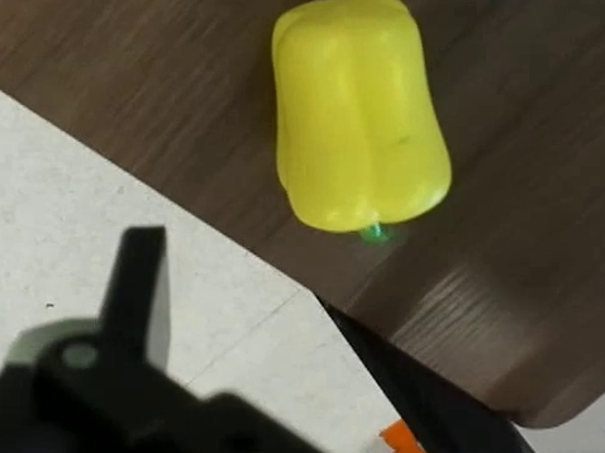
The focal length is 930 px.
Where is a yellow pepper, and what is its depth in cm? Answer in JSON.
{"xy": [363, 163], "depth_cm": 24.9}
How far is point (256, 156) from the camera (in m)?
0.290
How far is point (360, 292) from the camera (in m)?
0.318
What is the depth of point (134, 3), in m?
0.262
